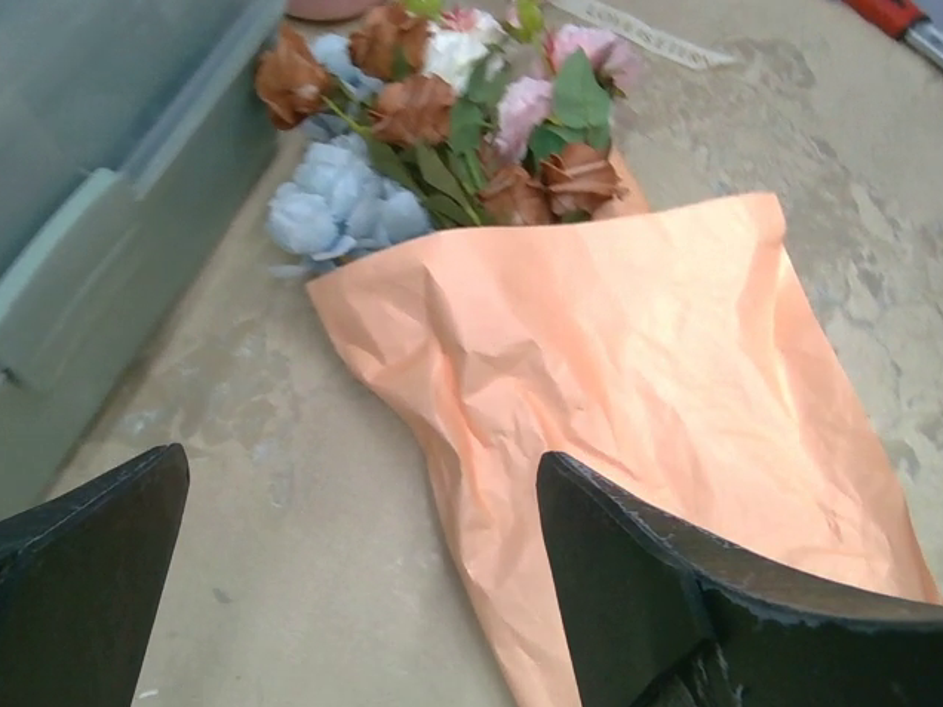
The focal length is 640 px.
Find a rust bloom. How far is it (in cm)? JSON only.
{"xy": [294, 80], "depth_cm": 34.9}
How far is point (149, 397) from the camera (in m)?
0.366
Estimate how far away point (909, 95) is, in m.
0.493
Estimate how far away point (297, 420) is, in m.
0.364
